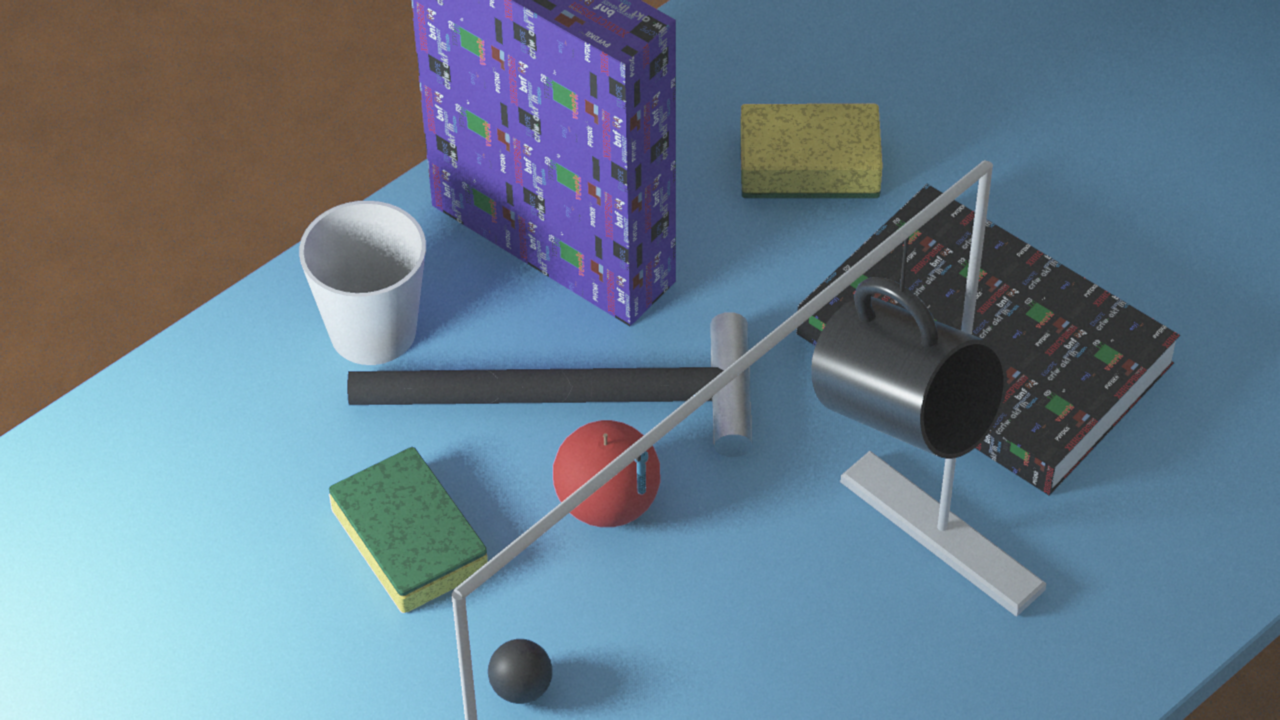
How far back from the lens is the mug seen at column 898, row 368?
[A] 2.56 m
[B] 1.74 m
B
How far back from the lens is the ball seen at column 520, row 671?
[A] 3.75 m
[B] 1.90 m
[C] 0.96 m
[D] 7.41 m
B
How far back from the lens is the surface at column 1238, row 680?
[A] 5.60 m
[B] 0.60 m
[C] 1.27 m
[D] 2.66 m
D
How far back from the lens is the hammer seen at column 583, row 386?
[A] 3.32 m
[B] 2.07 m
B
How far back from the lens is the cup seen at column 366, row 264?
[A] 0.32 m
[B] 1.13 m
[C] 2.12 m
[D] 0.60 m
C
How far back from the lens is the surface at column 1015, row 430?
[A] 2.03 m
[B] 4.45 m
A
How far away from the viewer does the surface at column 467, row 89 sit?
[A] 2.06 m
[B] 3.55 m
A
